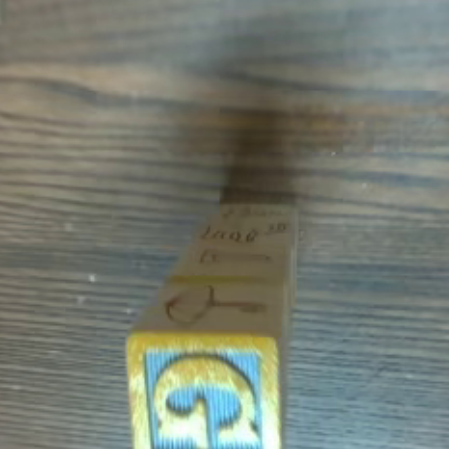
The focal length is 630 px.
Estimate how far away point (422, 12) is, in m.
0.217
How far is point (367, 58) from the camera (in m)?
0.222
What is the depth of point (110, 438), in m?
0.263
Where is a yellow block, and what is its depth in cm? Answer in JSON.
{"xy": [209, 336], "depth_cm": 11.9}
